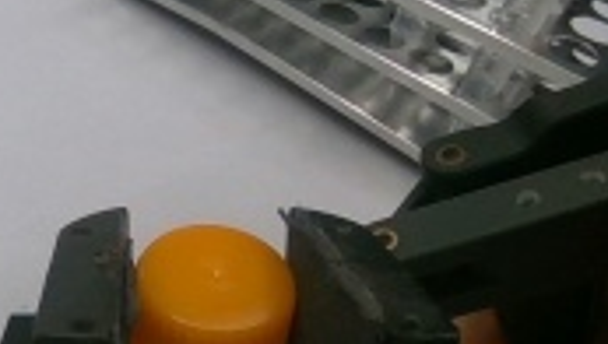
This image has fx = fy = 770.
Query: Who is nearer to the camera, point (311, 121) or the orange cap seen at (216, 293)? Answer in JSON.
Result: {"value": "orange cap seen at (216, 293)"}
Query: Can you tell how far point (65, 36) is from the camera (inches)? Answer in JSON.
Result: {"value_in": 14.6}
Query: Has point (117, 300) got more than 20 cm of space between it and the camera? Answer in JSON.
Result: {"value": false}
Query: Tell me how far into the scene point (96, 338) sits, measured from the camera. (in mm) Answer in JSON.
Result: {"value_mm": 73}
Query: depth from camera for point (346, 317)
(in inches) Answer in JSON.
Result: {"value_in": 3.4}
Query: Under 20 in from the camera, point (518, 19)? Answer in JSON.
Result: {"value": true}
